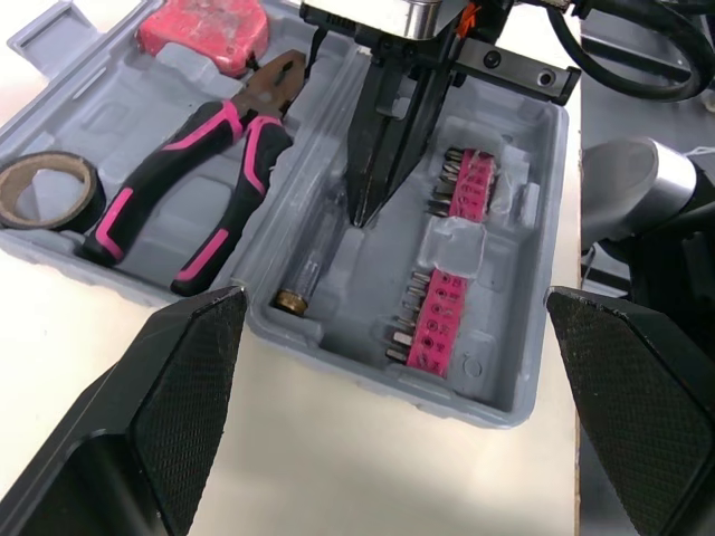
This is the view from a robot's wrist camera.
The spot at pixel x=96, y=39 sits 22 centimeters from the camera.
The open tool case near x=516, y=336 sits 19 centimeters from the camera.
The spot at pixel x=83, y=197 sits 18 centimeters from the camera.
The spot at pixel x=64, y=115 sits 21 centimeters from the camera.
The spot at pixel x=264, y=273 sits 18 centimeters from the camera.
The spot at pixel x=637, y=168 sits 34 centimeters from the camera.
